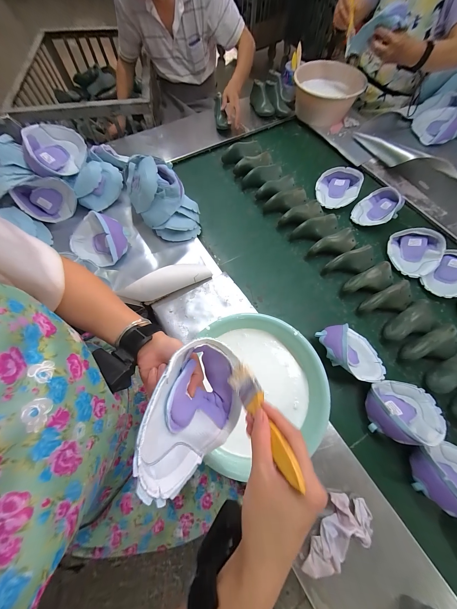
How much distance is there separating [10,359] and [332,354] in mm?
580

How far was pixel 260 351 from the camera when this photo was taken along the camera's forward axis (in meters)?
0.51

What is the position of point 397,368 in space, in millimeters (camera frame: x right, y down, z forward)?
(475, 179, 585)

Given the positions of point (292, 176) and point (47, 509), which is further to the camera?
point (292, 176)

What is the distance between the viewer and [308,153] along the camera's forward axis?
0.96 metres

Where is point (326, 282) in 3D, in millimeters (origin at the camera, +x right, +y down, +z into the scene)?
(323, -74, 683)

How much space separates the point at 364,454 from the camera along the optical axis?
507mm

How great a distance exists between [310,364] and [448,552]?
0.47 meters

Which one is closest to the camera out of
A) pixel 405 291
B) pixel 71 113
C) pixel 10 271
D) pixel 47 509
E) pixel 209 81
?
pixel 47 509

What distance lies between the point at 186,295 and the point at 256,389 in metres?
0.41

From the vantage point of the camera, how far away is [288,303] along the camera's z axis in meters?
0.65

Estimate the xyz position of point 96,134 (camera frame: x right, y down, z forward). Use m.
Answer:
(-0.737, -0.949, 1.159)

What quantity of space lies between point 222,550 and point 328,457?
37.2 cm

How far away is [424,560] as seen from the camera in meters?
0.40

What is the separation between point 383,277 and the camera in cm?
65.7

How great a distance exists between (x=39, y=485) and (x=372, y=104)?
169.8 cm

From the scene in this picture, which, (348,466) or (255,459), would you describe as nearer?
(255,459)

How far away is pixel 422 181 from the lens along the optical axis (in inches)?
31.37

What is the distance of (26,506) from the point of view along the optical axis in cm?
15.2

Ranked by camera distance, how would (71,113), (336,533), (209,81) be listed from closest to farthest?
(336,533) < (71,113) < (209,81)

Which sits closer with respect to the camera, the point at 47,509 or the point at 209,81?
the point at 47,509

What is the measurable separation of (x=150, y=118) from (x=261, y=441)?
124.8 centimetres

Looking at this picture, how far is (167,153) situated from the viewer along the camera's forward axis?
851 mm
